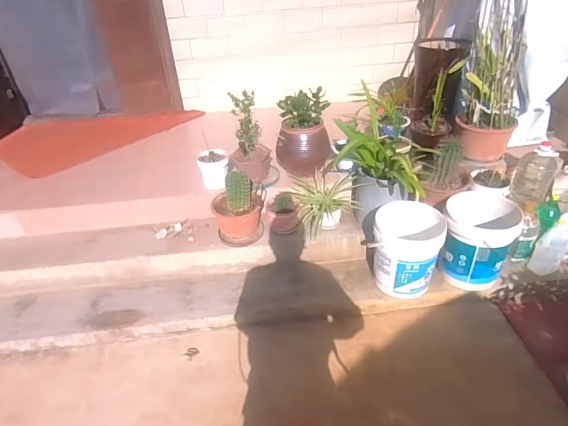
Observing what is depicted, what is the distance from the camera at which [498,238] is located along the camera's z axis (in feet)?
5.18

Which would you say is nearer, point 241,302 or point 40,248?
point 241,302

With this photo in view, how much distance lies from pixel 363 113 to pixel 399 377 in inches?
62.08

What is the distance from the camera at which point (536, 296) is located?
1.80m

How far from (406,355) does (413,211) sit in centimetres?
61.2

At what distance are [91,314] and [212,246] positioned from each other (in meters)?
0.65

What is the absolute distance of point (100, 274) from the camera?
6.186 feet

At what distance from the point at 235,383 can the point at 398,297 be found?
31.04 inches

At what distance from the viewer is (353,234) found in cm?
189.4

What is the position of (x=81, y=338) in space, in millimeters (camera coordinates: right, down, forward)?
(-902, 559, 1719)

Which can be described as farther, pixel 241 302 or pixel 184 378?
pixel 241 302

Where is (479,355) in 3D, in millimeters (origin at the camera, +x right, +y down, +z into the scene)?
(804, 586, 1587)

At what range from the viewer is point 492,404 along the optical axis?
1434 mm

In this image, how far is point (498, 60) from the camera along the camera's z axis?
70.41 inches

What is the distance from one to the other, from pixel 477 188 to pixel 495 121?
0.38 metres

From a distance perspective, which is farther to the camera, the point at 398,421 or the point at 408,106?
the point at 408,106

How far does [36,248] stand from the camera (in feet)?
6.68

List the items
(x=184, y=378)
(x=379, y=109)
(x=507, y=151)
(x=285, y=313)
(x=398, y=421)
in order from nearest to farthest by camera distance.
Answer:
(x=398, y=421) → (x=184, y=378) → (x=285, y=313) → (x=507, y=151) → (x=379, y=109)

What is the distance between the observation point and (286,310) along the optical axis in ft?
5.87

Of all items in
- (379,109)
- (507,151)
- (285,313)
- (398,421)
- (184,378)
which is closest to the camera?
(398,421)

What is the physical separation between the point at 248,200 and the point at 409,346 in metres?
0.96

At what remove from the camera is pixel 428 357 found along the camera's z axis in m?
1.61

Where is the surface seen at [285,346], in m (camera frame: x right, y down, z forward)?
(0.008, 0.580, 1.671)
